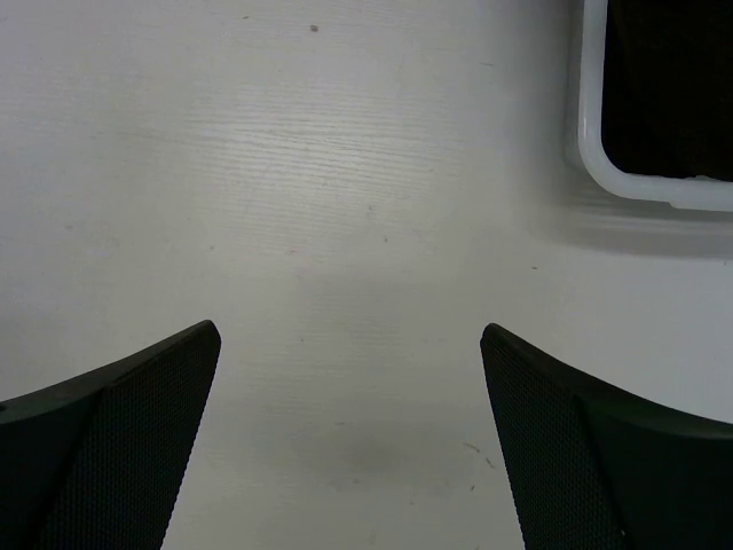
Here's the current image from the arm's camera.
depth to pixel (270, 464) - 376 millimetres
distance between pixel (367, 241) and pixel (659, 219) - 254 millimetres
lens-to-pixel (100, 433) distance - 85 millimetres
